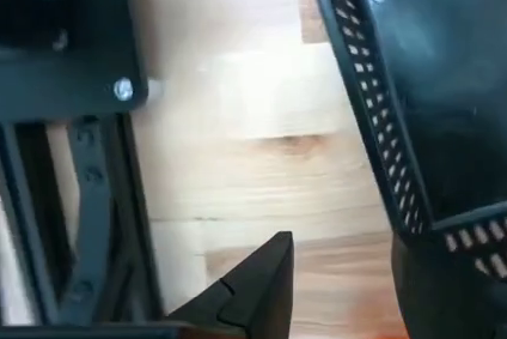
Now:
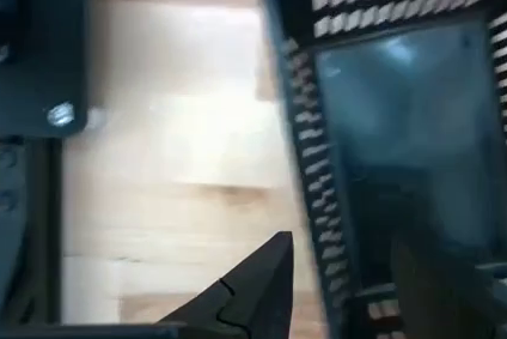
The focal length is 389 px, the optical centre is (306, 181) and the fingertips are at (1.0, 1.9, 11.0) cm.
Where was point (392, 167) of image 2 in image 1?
[455, 94]
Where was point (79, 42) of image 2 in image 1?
[127, 16]
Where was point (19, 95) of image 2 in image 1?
[84, 77]
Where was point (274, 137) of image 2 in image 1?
[325, 80]
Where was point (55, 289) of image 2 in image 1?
[148, 251]
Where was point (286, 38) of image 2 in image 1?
out of view
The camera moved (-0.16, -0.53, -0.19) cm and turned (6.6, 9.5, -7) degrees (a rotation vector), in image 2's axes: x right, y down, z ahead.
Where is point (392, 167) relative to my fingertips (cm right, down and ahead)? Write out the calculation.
Match in image 1: (455, 94)
Lens distortion: small, but the point shifts too little to triangulate reliably
Estimated depth ≈ 19.4 cm
Right of the camera = (x − centre x) × depth / focal length = (392 − 306) × 19.4 / 389 = 4.3 cm
Down from the camera = (y − centre y) × depth / focal length = (167 − 181) × 19.4 / 389 = -0.7 cm
Offset = (right, down, depth) − fingertips = (4.3, -0.7, 19.4) − (1.0, 1.9, 11.0) = (3.3, -2.6, 8.4) cm
Between the fingers? no
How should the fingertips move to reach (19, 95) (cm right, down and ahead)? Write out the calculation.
Match in image 1: (84, 77)
Lens distortion: small
Without the rotation = (84, 77) rotated by (-6.6, -9.5, 7) degrees = (11, 82)
Shift in y = 82 − 95 = -13 px
Pixels from centre = 82 − 181 = -99 px
Depth = (focal length × move down − pixels from centre × move ahead) / shift = (389 × (-0.53) − (-99) × (-0.19)) / (-13) = (-206.17 − 18.81) / (-13) = -224.98 / (-13) = 17.3 cm
Right of the camera ≈ -13.0 cm
Down from the camera ≈ -3.9 cm
Offset = (right, down, depth) − fingertips = (-13.0, -3.9, 17.3) − (1.0, 1.9, 11.0) = (-14.0, -5.8, 6.3) cm
Between the fingers? no
